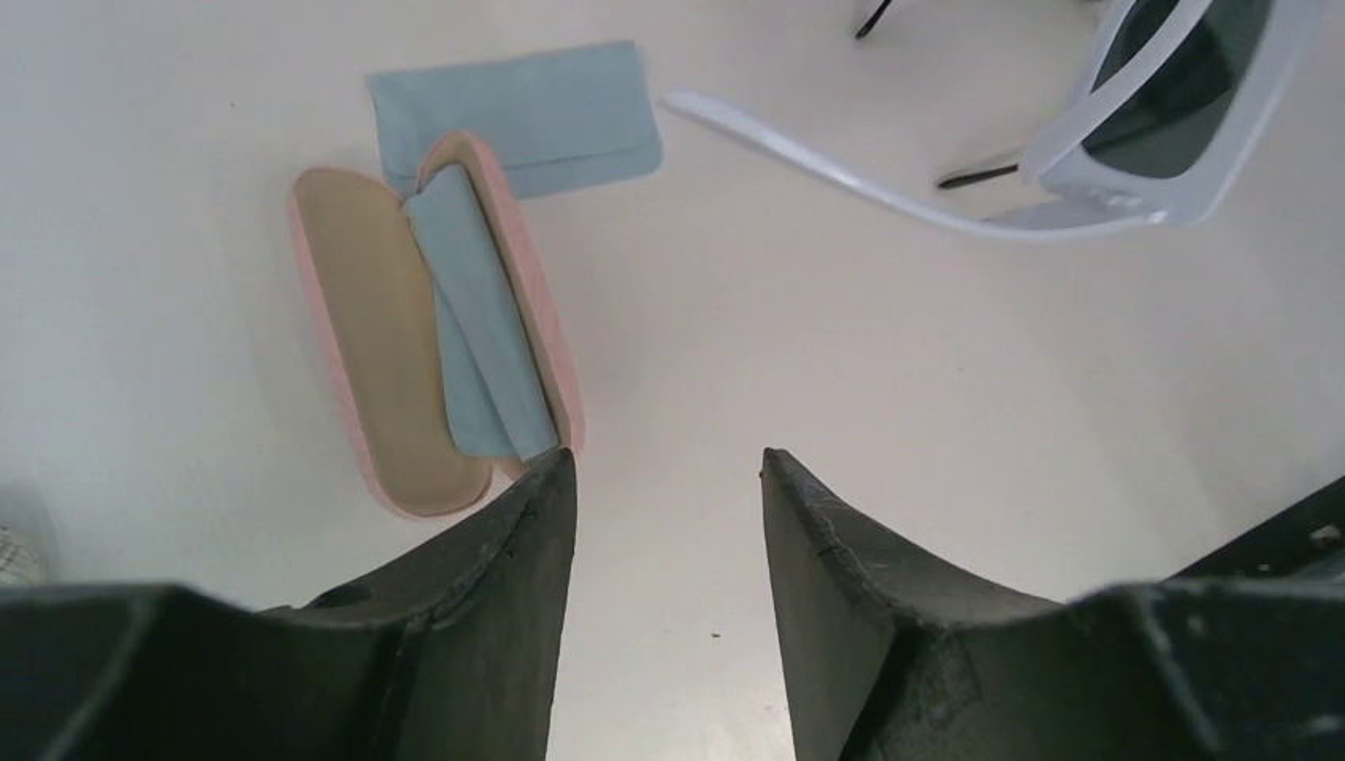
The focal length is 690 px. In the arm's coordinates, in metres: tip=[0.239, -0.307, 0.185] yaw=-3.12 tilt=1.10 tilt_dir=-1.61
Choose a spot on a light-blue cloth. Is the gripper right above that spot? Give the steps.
Light-blue cloth: pixel (557, 110)
Going straight down, the gripper lands at: (628, 502)
Gap right in the picture ≈ -0.039 m
Gap up in the picture ≈ 0.198 m
Picture right, in the arm's axes = (cos(yaw), sin(yaw)) = (cos(-3.12), sin(-3.12)) = (-1.000, -0.022)
Picture up, in the arm's axes = (-sin(yaw), cos(yaw)) = (0.022, -1.000)
Move = gap right * picture right + gap up * picture up = -0.039 * (-1.000, -0.022) + 0.198 * (0.022, -1.000) = (0.043, -0.197) m
New position = tip + move = (0.239, -0.307) + (0.043, -0.197) = (0.282, -0.504) m
Distance to move = sqrt(0.043^2 + (-0.197)^2) = 0.202 m
Lined up (within 0.02 m)? 0.202 >= 0.02, so no
